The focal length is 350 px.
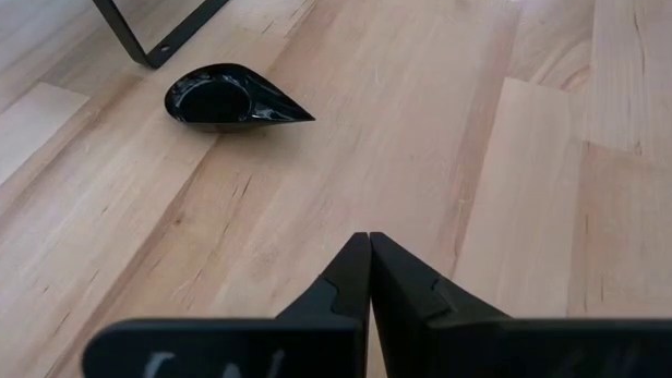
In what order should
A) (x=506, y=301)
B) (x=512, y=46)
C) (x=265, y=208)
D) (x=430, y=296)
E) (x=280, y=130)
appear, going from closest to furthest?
(x=430, y=296) < (x=506, y=301) < (x=265, y=208) < (x=280, y=130) < (x=512, y=46)

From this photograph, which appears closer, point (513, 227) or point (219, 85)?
point (513, 227)

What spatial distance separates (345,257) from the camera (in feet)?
0.275

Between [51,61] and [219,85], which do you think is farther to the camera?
[51,61]

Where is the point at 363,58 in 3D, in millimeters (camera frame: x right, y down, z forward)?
(18, -84, 228)

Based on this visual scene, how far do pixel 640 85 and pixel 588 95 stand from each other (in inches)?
1.33

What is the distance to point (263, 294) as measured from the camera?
0.154m

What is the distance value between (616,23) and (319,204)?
0.239 meters

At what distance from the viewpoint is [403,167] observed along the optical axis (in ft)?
0.604

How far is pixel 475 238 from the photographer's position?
0.534 feet

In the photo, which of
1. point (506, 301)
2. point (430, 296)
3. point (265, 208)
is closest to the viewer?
point (430, 296)

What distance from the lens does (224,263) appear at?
16.2 centimetres

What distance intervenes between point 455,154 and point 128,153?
0.179 meters

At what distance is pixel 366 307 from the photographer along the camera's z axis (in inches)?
2.56

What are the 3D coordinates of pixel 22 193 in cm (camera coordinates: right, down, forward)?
(-16.6, 0.2, 18.6)

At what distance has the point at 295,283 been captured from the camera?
15.6 centimetres

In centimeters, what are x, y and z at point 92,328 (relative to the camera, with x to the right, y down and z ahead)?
(-10.4, 6.0, 15.0)

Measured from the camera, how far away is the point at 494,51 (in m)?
0.226

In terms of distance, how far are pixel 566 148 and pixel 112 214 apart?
23.8 centimetres

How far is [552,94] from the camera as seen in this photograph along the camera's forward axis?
20.5 cm

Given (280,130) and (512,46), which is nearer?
(280,130)

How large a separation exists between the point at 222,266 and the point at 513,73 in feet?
0.657

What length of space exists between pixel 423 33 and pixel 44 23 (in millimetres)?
278
